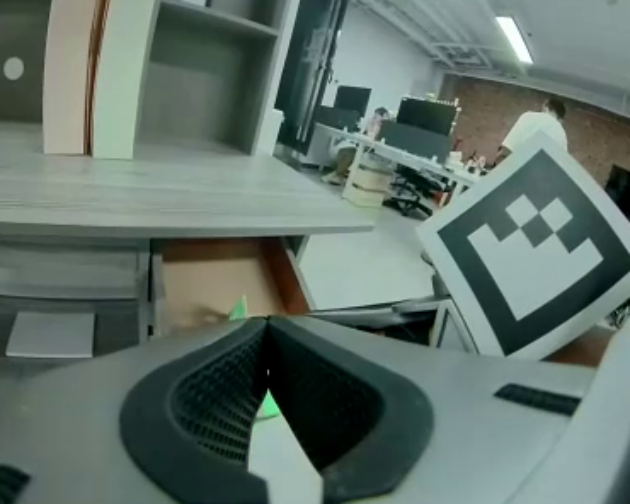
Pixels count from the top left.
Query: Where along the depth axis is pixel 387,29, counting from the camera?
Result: 3.00 metres
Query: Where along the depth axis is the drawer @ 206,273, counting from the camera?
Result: 0.35 metres
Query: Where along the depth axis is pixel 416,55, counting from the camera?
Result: 3.54 metres
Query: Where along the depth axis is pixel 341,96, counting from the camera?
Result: 2.90 metres
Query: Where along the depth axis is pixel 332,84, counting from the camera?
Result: 3.07 metres
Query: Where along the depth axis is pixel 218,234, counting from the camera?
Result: 0.24 metres
